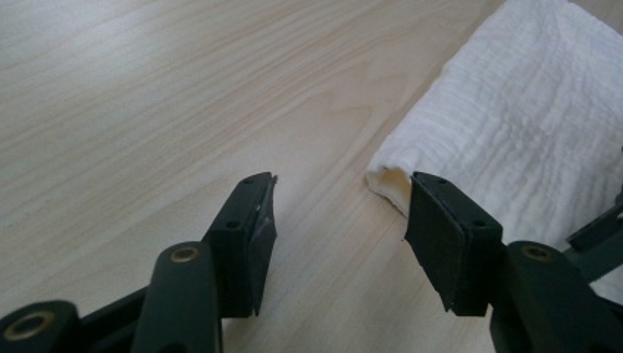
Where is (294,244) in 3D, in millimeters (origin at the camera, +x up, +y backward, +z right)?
(-28, -132, -7)

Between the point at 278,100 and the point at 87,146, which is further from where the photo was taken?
the point at 278,100

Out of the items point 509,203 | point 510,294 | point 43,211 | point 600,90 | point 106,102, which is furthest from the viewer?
point 600,90

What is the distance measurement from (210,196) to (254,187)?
48 millimetres

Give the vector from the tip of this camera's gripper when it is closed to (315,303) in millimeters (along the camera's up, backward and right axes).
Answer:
(-42, -10, -8)

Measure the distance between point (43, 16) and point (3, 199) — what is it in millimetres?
102

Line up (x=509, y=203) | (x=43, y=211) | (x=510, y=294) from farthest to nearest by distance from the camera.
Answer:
(x=509, y=203) > (x=43, y=211) > (x=510, y=294)

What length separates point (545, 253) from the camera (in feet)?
0.220

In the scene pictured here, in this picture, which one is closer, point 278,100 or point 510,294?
point 510,294

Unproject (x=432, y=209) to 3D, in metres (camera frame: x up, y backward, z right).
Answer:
(-0.009, -0.085, 0.032)

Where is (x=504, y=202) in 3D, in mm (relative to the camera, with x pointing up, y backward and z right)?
(-13, -164, 100)

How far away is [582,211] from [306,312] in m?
0.166

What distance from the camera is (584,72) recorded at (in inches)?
9.14

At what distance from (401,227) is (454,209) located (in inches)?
2.78

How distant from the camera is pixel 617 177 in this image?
0.640 ft

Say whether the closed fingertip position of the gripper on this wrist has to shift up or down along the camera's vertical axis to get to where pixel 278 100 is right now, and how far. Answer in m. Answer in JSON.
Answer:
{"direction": "up", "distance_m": 0.047}

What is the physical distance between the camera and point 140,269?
0.115m

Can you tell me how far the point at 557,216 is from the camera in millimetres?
170

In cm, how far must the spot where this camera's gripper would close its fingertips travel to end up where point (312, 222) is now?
2.9

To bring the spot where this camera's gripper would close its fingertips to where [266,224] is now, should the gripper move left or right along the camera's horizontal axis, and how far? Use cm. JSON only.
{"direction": "left", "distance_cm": 2.2}

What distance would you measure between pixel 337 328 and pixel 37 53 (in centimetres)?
18.3

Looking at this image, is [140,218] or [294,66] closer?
[140,218]

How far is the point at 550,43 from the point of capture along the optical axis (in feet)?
0.771

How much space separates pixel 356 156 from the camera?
16.0 cm

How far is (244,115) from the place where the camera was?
0.157 metres

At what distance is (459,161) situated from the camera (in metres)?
0.157

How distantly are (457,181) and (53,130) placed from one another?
0.593ft
